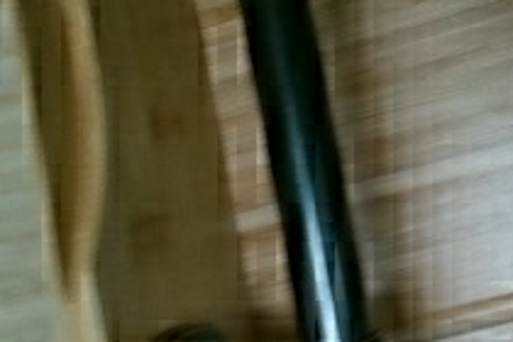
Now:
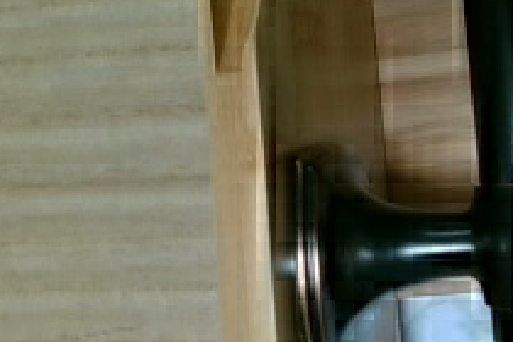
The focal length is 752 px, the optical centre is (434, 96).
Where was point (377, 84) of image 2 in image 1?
[237, 237]
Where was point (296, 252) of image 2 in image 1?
out of view
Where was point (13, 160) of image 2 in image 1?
out of view
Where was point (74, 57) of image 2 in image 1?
out of view
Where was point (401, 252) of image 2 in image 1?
out of view
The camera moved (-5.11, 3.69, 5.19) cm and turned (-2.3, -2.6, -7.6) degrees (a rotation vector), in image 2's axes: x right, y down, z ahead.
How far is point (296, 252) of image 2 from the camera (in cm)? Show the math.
Same point in image 1: out of view, so can't triangulate
Depth by eye ≈ 16.2 cm
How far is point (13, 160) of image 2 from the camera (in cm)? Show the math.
Same point in image 1: out of view, so can't triangulate
Depth by eye ≈ 26.4 cm
